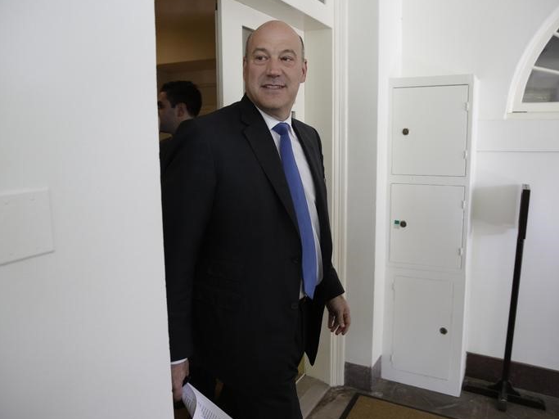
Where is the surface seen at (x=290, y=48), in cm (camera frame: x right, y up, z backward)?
(4, 58, -162)

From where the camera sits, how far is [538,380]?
113 inches

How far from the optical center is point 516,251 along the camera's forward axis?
106 inches

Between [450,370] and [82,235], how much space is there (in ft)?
8.51

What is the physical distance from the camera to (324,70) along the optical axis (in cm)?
258

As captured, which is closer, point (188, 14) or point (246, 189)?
point (246, 189)

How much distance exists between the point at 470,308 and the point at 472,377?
476 mm

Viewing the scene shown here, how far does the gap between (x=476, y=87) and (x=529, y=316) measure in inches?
59.3

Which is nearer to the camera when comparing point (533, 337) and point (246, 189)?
point (246, 189)

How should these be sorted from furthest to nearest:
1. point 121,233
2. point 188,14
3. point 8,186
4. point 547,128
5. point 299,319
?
point 188,14 > point 547,128 > point 299,319 > point 121,233 > point 8,186

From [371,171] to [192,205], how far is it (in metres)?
1.54

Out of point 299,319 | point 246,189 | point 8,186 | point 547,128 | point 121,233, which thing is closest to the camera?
point 8,186

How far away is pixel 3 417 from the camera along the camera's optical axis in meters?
0.74

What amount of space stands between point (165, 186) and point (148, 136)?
426mm

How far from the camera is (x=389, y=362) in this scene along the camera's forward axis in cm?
296

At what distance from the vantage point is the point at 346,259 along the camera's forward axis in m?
2.81

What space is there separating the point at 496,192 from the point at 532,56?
2.93 ft

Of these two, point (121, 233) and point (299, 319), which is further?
point (299, 319)

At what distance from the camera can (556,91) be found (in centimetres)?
278

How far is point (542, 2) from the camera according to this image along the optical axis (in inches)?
104

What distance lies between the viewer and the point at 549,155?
2.73 metres

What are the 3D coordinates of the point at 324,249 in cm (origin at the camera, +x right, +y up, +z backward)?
(18, -16, -179)

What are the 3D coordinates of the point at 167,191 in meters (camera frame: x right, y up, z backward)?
(-0.34, 0.06, -1.38)
